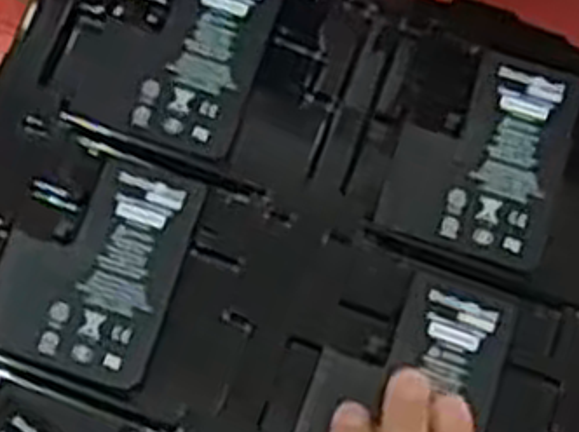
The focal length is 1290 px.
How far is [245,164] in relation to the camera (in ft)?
1.69

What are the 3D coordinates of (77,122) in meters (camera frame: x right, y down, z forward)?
(-0.084, -0.037, 0.509)

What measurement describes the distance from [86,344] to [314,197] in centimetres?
10.7

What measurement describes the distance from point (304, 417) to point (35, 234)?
12.5cm

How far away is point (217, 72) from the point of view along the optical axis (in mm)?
526

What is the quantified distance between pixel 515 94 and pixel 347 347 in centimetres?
12.9

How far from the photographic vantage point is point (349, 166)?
0.52m

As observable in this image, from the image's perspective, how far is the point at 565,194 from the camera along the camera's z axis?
1.716 ft

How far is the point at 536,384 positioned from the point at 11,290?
203 millimetres

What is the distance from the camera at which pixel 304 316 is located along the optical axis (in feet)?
1.64

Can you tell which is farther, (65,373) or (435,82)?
(435,82)

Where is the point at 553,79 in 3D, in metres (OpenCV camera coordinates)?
(0.109, -0.057, 0.539)

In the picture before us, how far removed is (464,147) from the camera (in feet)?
1.73

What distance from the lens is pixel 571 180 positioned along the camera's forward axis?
525 millimetres

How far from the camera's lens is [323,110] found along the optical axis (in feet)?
1.72

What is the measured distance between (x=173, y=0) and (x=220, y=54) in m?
0.03

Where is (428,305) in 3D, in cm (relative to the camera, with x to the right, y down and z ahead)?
(5.3, 3.5, 50.5)

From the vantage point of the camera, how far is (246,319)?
19.58 inches

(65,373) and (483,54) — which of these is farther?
(483,54)

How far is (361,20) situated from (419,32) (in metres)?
0.03

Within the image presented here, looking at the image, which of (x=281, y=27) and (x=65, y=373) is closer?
(x=65, y=373)
